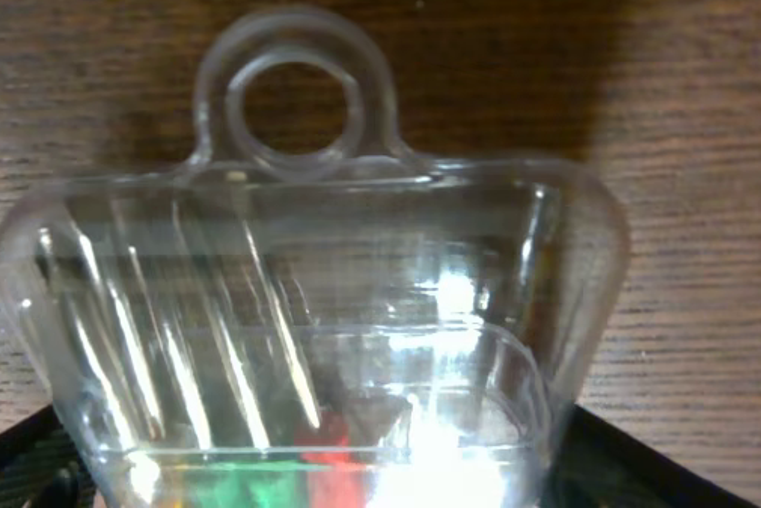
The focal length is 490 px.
Query: What is the fingertip distance to the container located at (x=309, y=320), in centimeters? Roughly is fine. Leave out the unit.
Result: 3
